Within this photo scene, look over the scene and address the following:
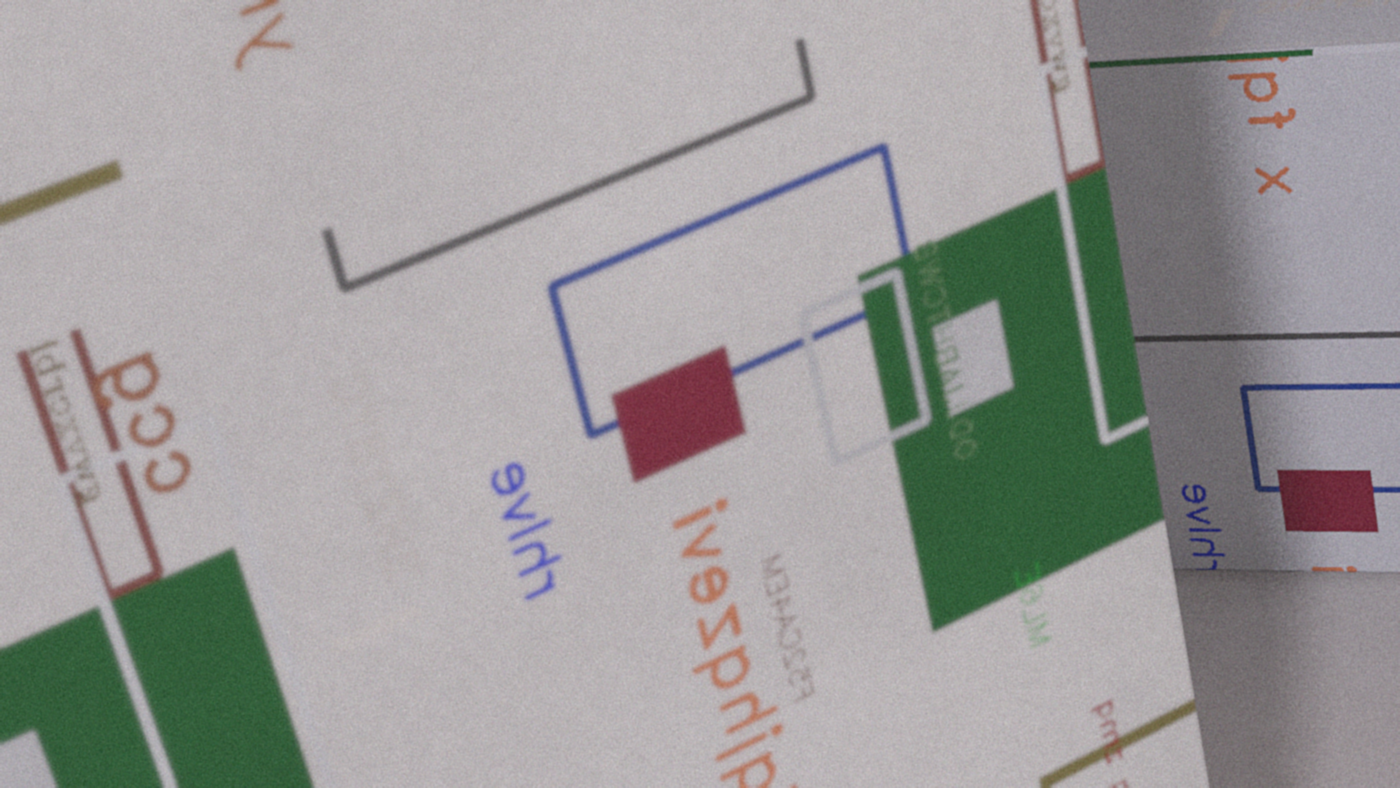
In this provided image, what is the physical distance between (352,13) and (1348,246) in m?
0.210

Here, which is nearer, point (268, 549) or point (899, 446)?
point (268, 549)

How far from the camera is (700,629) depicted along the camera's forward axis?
220mm

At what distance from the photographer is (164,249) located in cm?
19.1

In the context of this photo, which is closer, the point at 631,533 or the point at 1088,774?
the point at 631,533

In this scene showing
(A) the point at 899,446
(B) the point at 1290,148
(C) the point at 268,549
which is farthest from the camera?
(B) the point at 1290,148

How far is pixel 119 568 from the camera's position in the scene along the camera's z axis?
196mm

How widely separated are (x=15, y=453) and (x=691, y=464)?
0.050m

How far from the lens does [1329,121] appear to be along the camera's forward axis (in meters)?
0.365

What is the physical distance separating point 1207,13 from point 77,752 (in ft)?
0.729

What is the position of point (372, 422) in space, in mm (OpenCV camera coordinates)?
(-22, 2, 202)

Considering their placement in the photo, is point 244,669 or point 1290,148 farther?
point 1290,148

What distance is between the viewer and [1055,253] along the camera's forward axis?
0.736 feet

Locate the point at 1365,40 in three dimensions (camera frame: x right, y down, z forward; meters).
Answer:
(0.081, -0.043, 0.360)

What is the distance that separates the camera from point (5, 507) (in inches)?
7.52

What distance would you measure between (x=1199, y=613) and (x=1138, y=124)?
0.225 feet

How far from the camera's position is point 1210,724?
14.73 inches

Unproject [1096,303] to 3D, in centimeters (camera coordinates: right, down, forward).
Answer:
(3.1, -0.7, 22.8)

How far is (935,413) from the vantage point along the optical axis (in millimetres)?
224

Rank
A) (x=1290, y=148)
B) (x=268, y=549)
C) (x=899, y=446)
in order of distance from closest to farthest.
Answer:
(x=268, y=549)
(x=899, y=446)
(x=1290, y=148)

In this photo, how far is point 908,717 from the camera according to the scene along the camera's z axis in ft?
0.761

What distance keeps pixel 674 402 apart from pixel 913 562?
0.087 feet
